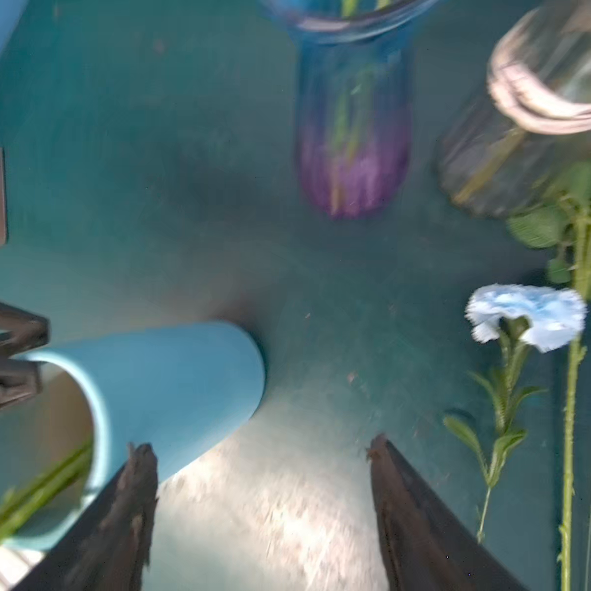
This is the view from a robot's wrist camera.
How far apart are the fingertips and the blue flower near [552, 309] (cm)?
Around 26.5 cm.
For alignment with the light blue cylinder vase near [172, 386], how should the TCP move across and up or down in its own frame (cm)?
Left 4.5 cm and down 3.7 cm.
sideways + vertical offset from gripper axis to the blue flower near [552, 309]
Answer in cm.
Right 21.6 cm and down 3.8 cm.
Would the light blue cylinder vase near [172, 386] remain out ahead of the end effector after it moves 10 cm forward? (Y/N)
N.
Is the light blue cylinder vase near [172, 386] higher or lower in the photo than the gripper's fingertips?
Higher.
